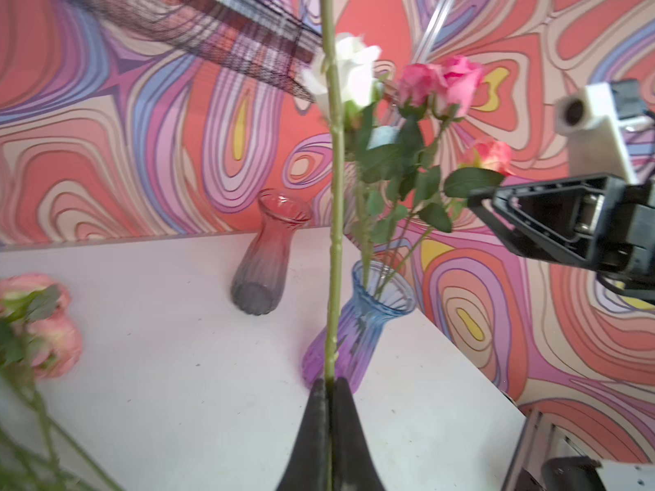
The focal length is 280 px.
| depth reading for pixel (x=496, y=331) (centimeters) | 71 |
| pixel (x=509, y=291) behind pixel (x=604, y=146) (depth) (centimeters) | 46 |
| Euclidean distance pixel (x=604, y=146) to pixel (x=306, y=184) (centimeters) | 69 |
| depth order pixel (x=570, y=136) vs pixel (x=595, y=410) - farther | pixel (x=595, y=410) |
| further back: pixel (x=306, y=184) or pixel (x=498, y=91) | pixel (x=306, y=184) |
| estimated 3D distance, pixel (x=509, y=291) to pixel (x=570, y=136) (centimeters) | 53 |
